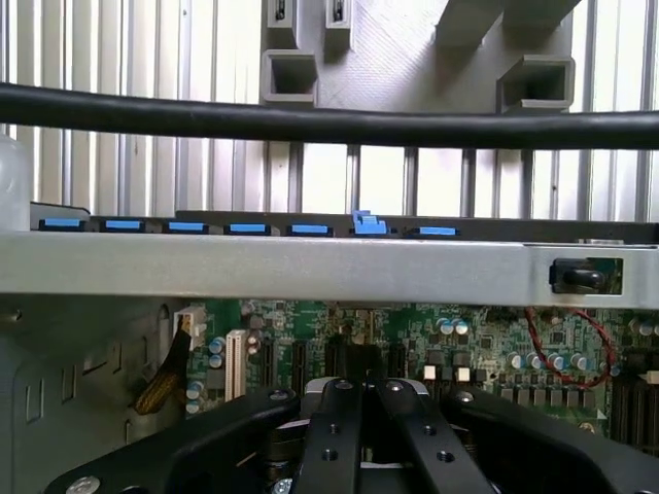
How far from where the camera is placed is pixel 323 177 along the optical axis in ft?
0.915

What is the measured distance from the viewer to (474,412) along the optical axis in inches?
3.97

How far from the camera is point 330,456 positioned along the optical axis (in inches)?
3.17

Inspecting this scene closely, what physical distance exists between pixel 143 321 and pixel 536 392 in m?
0.241

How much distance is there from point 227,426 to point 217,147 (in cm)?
22.4

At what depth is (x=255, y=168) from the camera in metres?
0.279

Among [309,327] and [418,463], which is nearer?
[418,463]

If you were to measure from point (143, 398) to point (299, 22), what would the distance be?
0.806ft

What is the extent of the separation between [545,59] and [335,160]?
0.137 metres

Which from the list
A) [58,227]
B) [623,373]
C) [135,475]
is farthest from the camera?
[623,373]

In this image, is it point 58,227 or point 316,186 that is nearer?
point 58,227

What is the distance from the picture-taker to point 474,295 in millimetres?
107

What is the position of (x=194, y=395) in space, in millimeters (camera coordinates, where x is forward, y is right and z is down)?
(256, -86, 92)

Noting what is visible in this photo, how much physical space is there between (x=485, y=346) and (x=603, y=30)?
23.1 cm

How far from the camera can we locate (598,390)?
258 millimetres

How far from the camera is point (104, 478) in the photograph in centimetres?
7.3

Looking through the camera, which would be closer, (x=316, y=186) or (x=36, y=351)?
(x=36, y=351)

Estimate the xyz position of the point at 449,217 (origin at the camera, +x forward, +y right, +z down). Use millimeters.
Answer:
(262, 78, -22)

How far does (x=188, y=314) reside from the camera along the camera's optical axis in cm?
24.0

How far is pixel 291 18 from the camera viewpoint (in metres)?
0.247

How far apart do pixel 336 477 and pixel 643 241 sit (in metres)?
0.274

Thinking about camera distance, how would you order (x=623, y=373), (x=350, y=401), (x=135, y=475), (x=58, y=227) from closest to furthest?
(x=135, y=475), (x=350, y=401), (x=58, y=227), (x=623, y=373)

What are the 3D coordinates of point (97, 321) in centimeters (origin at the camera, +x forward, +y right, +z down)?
(17.8, -10.3, 3.1)
